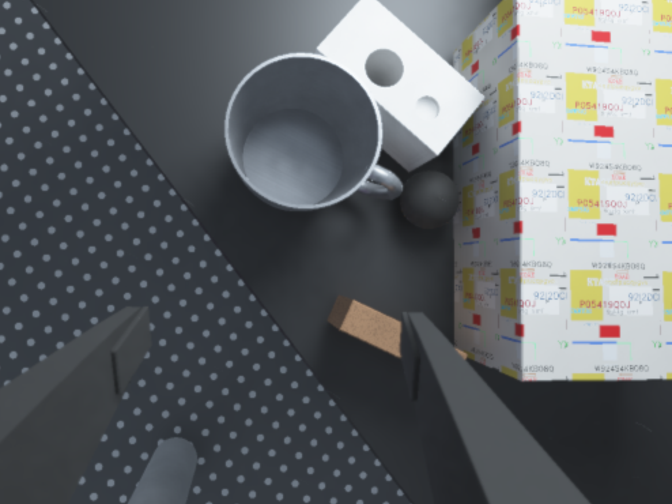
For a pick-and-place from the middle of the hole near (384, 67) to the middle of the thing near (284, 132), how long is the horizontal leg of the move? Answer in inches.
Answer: 2.9 inches.
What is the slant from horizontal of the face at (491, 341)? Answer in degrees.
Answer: 90 degrees.
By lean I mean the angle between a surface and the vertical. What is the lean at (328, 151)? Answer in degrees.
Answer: 90 degrees.
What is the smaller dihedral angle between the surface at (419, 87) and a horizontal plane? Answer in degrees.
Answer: 1 degree.
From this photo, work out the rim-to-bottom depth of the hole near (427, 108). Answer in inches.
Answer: 0.2 inches.
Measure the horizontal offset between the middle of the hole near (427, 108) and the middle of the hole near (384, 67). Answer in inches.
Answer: 1.5 inches.
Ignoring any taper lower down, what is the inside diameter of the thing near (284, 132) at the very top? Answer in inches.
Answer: 3.5 inches.
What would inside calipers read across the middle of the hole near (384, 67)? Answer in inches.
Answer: 1.0 inches.
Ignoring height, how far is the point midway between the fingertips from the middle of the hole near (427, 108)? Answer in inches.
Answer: 6.2 inches.
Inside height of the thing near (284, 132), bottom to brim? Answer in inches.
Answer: 3.3 inches.
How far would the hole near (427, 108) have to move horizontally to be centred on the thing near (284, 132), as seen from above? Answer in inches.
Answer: 3.4 inches.
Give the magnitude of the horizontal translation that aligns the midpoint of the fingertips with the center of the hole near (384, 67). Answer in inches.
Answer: 6.4 inches.
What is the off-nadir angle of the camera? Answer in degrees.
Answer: 9 degrees.
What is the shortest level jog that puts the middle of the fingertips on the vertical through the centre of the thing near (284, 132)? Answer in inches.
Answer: 3.8 inches.
